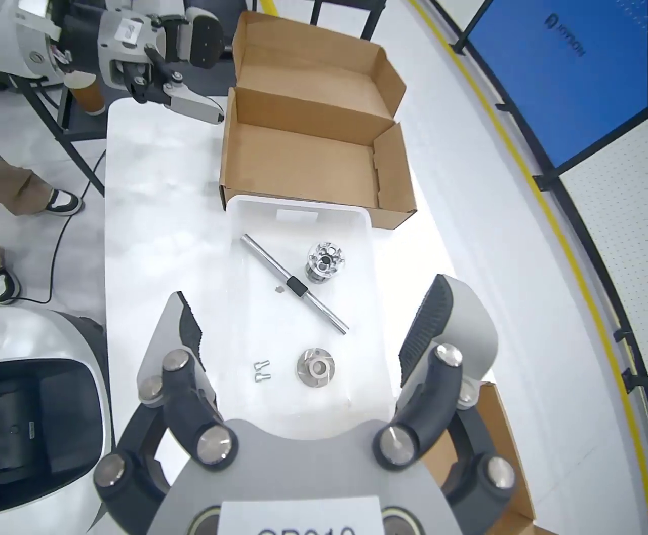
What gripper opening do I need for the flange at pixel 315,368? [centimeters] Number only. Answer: 5.7
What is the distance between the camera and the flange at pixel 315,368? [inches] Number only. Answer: 14.0
